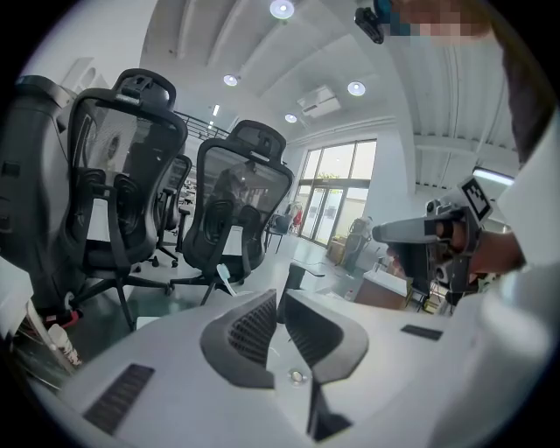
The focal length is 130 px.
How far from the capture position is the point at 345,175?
442.8cm

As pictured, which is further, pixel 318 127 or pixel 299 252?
pixel 318 127

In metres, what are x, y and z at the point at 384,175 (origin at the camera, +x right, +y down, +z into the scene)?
(3.032, -1.455, 3.111)

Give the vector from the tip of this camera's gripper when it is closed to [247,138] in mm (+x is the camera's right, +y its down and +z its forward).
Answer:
(-160, -454, 424)

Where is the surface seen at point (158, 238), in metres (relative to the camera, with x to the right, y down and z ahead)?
(-0.734, 0.079, 0.628)

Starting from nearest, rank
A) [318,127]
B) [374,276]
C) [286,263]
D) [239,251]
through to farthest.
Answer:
1. [239,251]
2. [374,276]
3. [286,263]
4. [318,127]

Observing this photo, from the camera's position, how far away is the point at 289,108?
460.0 centimetres

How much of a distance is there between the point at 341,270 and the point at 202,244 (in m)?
2.78

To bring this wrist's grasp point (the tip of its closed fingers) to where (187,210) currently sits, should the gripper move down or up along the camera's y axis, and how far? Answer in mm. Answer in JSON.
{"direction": "up", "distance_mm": 141}

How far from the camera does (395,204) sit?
9.229 ft

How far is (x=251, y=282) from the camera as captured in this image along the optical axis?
1.29 meters

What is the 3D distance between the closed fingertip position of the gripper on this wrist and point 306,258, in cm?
282.0

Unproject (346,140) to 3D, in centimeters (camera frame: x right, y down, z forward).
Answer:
(258.7, -335.0, 434.4)

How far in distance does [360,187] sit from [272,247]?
3503 millimetres

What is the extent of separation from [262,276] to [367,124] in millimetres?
5451

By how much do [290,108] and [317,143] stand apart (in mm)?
1952

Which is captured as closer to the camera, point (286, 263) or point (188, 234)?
point (188, 234)

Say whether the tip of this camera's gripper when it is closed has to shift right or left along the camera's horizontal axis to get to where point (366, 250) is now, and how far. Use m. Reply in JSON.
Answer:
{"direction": "right", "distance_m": 2.150}

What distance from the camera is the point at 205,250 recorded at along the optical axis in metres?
0.61

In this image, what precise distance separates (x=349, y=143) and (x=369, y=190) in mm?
2370

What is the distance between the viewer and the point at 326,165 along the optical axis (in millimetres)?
5105

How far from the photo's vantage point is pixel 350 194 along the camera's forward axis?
166.32 inches

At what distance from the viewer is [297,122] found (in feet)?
17.21

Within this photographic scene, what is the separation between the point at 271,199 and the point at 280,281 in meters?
1.12

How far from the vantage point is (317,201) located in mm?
5280

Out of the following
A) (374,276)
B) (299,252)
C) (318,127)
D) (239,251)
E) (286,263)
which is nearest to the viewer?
(239,251)

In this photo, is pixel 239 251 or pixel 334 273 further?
pixel 334 273
